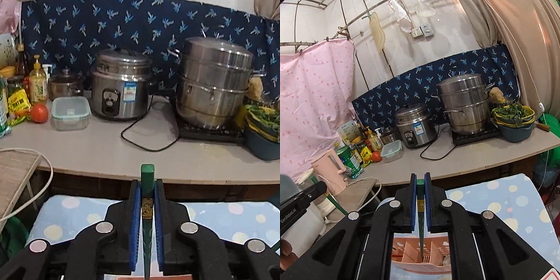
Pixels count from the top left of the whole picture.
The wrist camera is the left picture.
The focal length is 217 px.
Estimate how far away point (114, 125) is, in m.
0.84
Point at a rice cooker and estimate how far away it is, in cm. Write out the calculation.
Position in the image: (119, 88)
Opposite edges: (92, 82), (149, 90)
Apparent span = √((149 - 92)² + (90 - 82)²) = 58 px
True span ≈ 23.0 cm
Distance from the camera = focal length × true span / apparent span = 217 × 23.0 / 58 = 86.1 cm
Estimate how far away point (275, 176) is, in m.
0.66
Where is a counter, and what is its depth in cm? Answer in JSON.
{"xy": [111, 150], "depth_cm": 69.4}
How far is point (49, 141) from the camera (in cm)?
68.9
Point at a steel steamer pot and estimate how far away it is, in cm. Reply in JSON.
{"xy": [212, 82], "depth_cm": 71.1}
